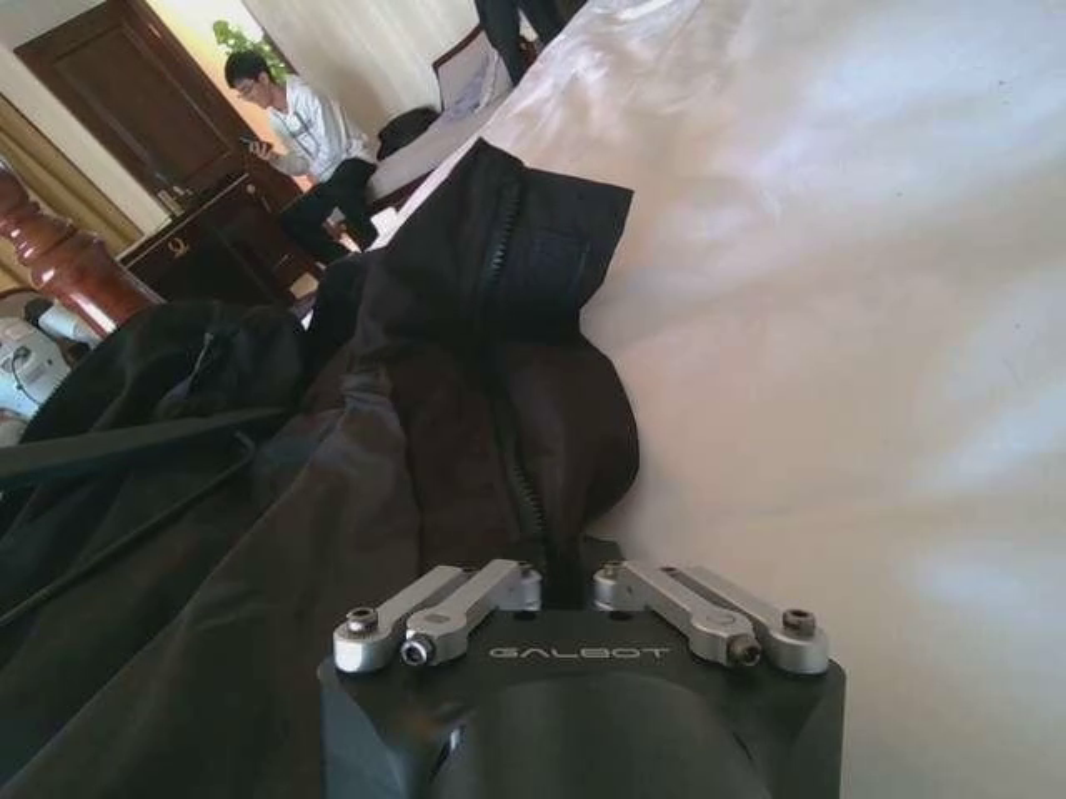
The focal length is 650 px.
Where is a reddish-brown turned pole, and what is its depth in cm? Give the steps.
Location: (69, 262)
Endpoints: (37, 287), (80, 232)
Size in the image = √((80 - 37)² + (287 - 232)²) = 70 px
Actual size ≈ 7.9 cm
Depth = focal length × actual size / size in the image = 650 × 7.9 / 70 = 73.4 cm
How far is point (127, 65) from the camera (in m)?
4.217
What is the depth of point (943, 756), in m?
0.143
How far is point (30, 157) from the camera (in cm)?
445.8
